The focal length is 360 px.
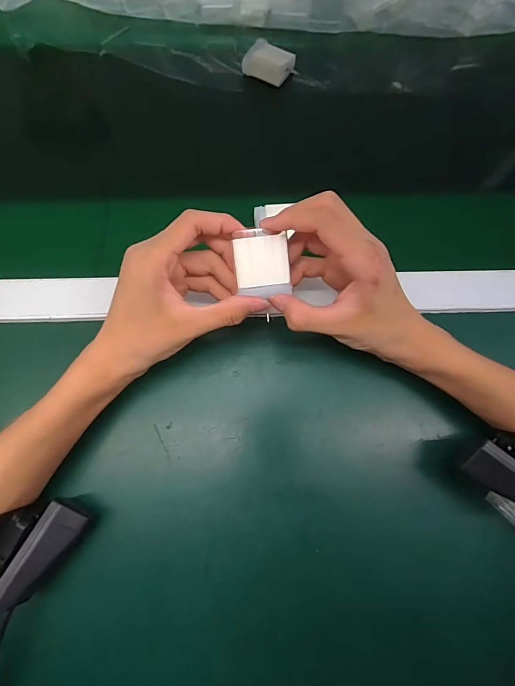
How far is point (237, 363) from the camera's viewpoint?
0.321 meters

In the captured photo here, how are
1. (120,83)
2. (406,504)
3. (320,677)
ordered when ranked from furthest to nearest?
(120,83) → (406,504) → (320,677)

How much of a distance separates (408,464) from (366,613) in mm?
116

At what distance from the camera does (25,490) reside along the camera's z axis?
254 millimetres

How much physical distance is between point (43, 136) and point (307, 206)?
959 mm

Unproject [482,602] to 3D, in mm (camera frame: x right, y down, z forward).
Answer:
(171, 198, 275)

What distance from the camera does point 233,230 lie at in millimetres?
260

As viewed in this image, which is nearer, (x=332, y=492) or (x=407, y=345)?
(x=407, y=345)

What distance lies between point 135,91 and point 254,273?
884 mm

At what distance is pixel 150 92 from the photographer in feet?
2.910

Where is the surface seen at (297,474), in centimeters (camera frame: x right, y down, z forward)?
(3.4, 11.0, 30.2)

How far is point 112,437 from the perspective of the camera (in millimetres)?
299

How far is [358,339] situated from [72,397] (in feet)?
0.694

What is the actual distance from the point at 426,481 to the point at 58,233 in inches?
27.15

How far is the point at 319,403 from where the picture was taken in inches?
12.38

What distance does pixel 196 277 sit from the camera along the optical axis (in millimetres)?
289

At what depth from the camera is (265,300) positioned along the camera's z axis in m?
0.263

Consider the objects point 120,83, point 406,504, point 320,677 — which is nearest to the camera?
point 320,677

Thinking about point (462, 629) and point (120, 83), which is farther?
point (120, 83)

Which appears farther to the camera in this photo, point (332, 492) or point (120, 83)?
point (120, 83)

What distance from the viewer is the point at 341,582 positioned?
10.97 inches

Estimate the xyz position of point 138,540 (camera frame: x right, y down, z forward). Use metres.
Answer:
(-0.094, 0.156, 0.286)

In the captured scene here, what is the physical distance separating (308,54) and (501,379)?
1.768ft
